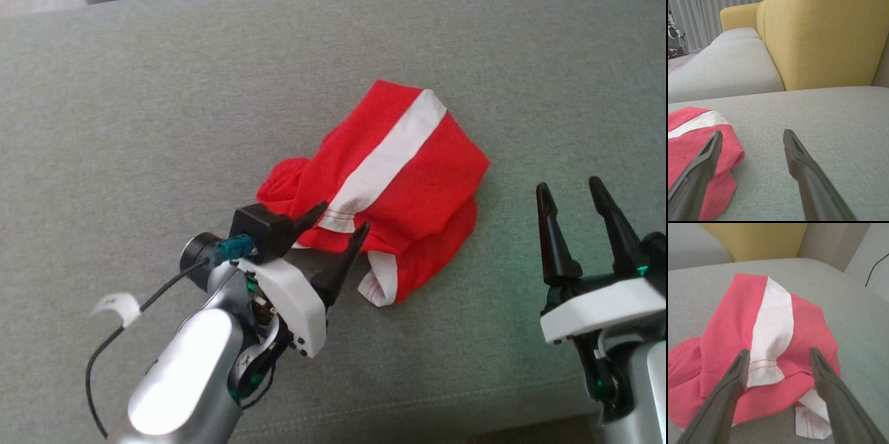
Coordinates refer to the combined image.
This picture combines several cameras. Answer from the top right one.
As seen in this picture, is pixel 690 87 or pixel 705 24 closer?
pixel 690 87

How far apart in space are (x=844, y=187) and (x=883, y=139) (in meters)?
0.12

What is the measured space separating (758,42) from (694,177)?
1391 mm

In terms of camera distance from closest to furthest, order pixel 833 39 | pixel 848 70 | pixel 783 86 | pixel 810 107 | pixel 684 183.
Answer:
1. pixel 684 183
2. pixel 810 107
3. pixel 833 39
4. pixel 848 70
5. pixel 783 86

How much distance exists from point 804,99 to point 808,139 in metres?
0.15

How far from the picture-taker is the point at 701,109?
0.771 feet

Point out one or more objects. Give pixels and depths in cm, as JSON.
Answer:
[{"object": "garment", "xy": [671, 156], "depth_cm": 15.3}, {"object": "yellow backrest", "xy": [824, 42], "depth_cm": 51.9}]

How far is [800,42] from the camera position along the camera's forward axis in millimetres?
526

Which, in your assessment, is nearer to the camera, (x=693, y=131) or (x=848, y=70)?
(x=693, y=131)

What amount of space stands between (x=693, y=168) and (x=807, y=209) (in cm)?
5.7

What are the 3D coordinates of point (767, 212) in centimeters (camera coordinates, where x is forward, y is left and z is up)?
(16.7, 1.2, -11.9)

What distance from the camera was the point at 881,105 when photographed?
370 mm

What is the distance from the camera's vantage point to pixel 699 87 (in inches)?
23.07

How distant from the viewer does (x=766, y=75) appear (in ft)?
2.17

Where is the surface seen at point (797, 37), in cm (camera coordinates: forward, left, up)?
(52.6, -6.0, 23.7)

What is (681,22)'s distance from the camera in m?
3.07

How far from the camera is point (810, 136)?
0.893ft

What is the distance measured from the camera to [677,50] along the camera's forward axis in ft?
9.20
